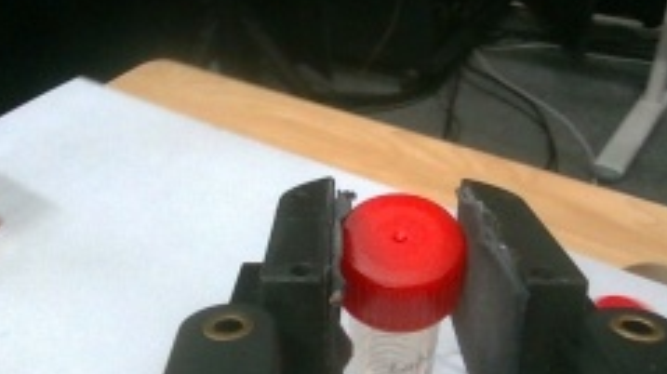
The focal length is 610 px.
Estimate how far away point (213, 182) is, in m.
0.453
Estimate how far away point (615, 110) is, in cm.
163.9
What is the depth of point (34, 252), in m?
0.407
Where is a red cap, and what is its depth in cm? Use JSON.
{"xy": [400, 233], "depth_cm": 8.0}
